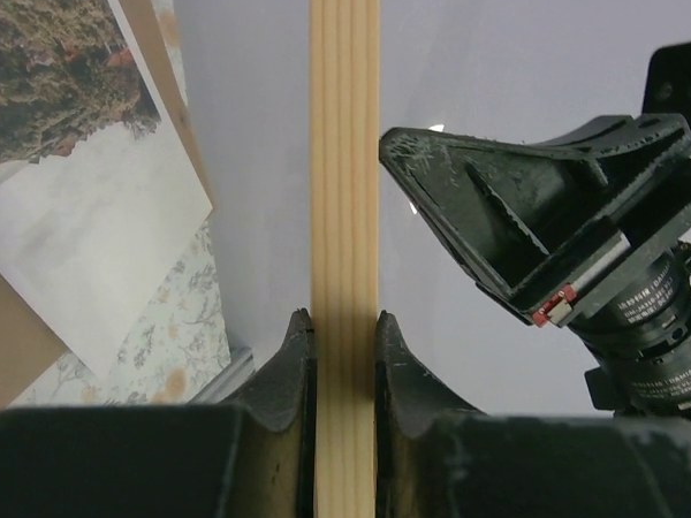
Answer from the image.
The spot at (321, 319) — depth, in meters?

0.133 meters.

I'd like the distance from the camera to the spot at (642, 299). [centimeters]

19.4 centimeters.

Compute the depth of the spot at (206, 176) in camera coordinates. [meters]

0.646 meters.

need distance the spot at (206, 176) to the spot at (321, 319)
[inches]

22.2 inches.

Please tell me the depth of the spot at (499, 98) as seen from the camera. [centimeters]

58.0 centimeters.

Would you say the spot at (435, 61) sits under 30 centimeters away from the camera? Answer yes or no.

No.

